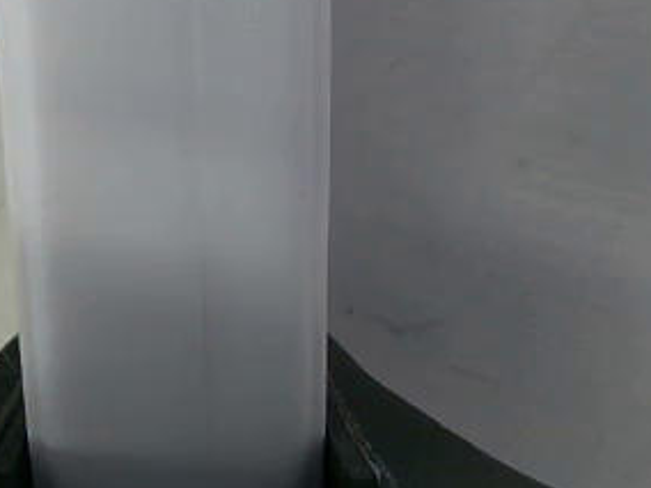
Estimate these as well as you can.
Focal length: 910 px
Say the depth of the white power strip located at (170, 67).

Depth: 7.8 cm.

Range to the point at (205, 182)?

I'd estimate 8.1 cm.

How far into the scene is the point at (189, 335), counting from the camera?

That's 8.4 cm.

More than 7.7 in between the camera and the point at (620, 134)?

no

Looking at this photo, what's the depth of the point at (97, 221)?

8.0 cm.

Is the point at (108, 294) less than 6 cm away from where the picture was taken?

no

